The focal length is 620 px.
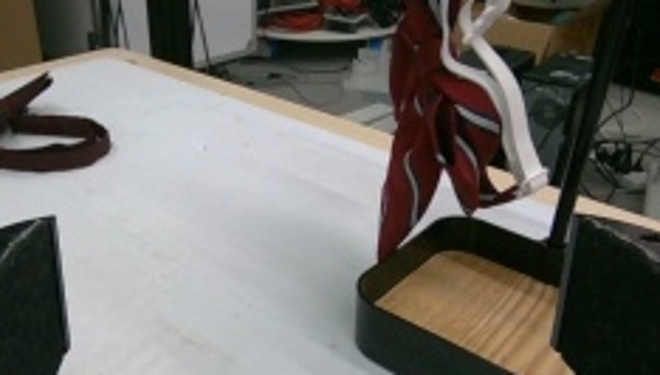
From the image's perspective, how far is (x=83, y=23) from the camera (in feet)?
7.150

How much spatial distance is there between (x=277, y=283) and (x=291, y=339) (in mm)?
45

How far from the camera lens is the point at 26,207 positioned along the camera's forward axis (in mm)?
371

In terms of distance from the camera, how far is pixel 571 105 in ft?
5.513

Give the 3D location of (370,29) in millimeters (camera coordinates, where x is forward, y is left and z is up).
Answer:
(3034, -181, 752)

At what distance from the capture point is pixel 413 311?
29.2cm

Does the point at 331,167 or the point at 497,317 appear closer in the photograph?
the point at 497,317

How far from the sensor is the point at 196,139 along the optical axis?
18.95 inches

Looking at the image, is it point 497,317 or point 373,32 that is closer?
point 497,317

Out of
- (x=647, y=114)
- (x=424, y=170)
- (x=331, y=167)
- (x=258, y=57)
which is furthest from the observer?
(x=258, y=57)

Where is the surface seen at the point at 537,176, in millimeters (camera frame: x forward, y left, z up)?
(266, -83, 4)

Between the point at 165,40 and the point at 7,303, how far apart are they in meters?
1.462

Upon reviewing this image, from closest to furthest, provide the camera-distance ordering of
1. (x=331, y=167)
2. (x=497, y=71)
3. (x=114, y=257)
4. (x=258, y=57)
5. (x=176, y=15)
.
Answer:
(x=497, y=71), (x=114, y=257), (x=331, y=167), (x=176, y=15), (x=258, y=57)

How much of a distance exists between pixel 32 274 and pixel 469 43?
212mm

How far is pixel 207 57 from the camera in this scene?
8.127 ft

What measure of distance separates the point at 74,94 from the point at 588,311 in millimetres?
554

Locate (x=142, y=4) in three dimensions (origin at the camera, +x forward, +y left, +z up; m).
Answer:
(1.492, 0.465, 0.453)

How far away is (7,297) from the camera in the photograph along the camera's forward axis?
7.1cm

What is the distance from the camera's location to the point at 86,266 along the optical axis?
321 millimetres

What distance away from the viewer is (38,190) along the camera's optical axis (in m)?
0.392

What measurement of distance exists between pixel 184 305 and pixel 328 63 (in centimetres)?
268.6

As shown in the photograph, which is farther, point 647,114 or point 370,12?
point 370,12

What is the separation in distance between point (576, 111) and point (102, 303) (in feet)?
5.211
